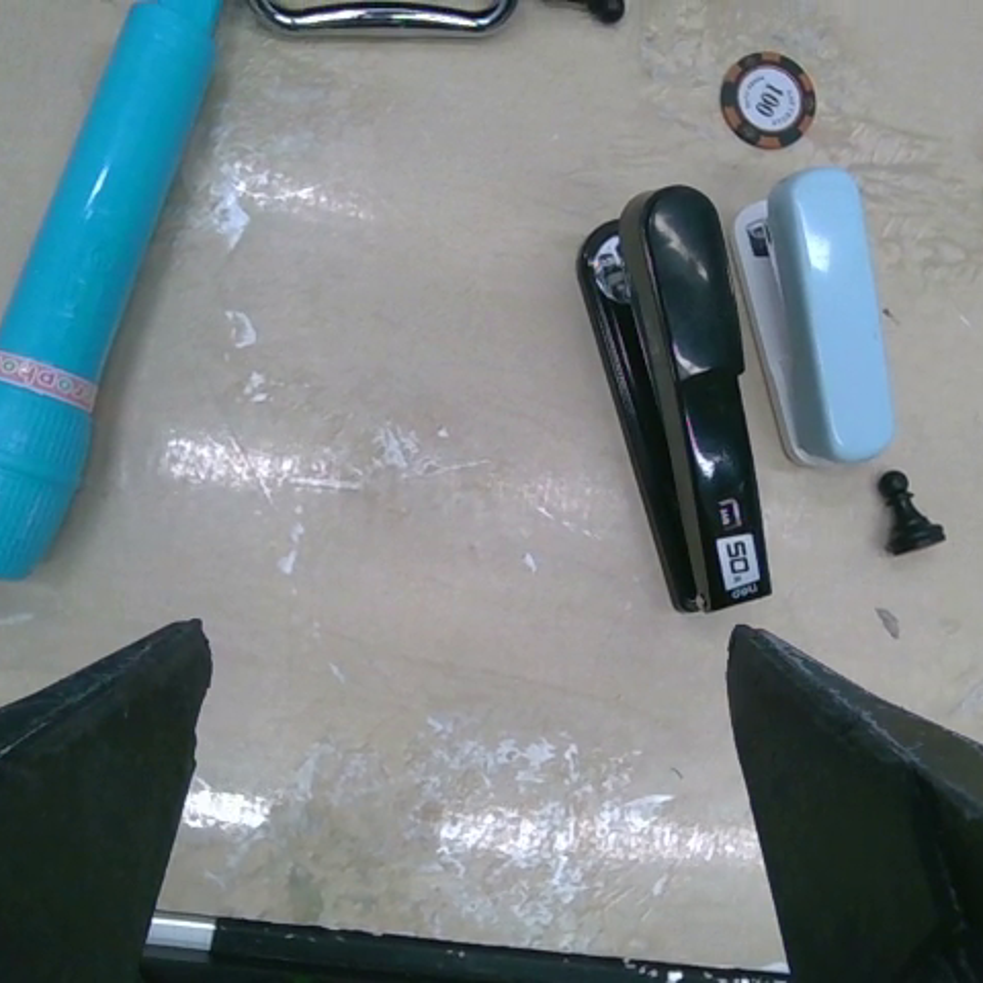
The left/right gap between the gripper fingers and the black stapler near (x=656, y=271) measures 5 cm right.
The left-right offset of the black pawn near (x=914, y=533) with respect to the end effector is 16 cm right.
The black pawn near (x=914, y=533) lies ahead of the gripper tips, along the gripper axis, by 14 cm.
